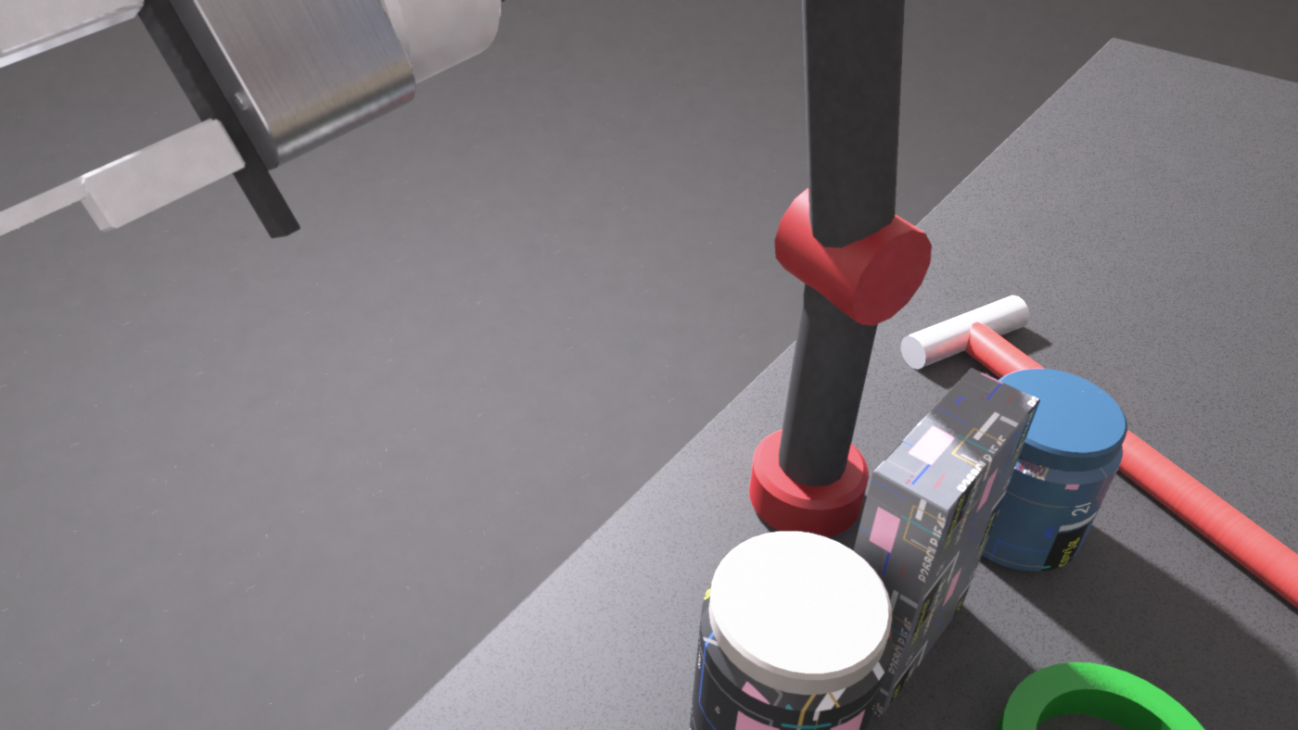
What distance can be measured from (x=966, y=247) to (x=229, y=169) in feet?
2.37

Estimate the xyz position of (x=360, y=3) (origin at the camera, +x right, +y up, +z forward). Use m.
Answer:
(-0.089, 0.111, 0.302)

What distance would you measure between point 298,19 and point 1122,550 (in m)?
0.56

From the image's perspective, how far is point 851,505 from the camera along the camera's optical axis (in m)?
0.60

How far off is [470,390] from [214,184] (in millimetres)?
1063

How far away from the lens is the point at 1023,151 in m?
1.04

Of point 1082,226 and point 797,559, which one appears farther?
point 1082,226

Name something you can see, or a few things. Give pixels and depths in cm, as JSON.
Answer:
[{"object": "hammer", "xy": [1137, 455], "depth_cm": 65.2}, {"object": "jar", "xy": [1057, 471], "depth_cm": 54.9}]

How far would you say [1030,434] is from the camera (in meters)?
0.55

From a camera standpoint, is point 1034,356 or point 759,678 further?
point 1034,356

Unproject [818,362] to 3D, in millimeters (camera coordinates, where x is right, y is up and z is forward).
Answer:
(94, 1, 547)

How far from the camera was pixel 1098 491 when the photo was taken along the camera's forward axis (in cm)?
55.9

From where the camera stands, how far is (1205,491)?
2.052 feet

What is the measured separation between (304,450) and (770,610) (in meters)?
1.48

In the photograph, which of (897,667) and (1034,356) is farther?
(1034,356)

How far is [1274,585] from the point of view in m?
0.59

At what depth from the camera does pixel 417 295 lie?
6.964 ft

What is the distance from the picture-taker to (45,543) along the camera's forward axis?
5.168ft
